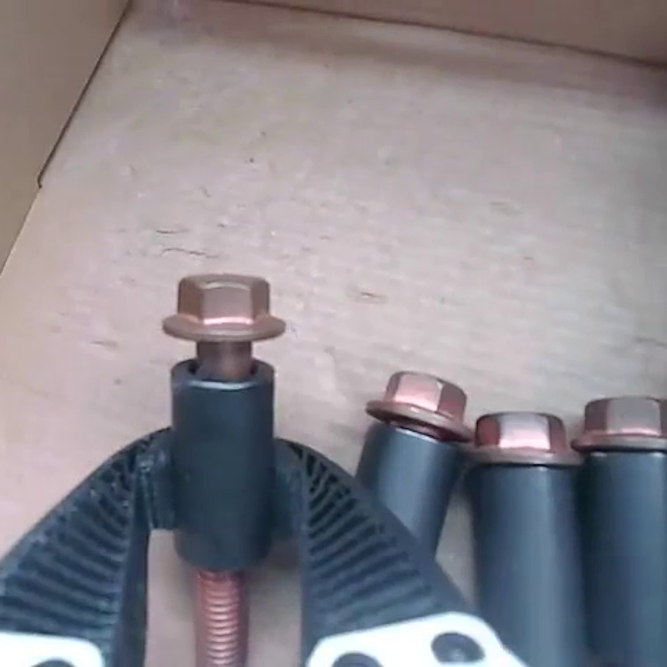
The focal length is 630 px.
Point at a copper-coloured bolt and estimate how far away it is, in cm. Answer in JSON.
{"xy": [425, 403], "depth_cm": 12.9}
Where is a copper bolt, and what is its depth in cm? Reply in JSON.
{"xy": [624, 423], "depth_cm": 12.0}
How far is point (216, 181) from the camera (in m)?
0.17
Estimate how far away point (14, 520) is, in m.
0.16
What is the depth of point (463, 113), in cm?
16.4
